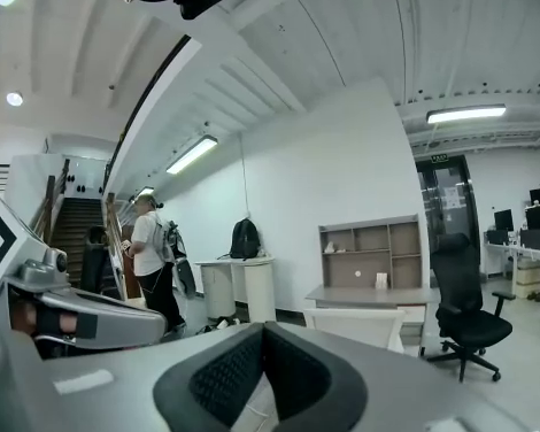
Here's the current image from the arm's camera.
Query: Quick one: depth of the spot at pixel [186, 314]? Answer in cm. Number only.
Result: 205
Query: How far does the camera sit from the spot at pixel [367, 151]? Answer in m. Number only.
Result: 1.56
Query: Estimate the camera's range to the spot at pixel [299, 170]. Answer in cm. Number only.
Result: 196
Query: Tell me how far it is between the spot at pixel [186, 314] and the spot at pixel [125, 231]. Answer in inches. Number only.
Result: 55
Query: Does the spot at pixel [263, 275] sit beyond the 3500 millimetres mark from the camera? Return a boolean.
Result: False
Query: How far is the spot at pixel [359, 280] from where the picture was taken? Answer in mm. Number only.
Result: 1487
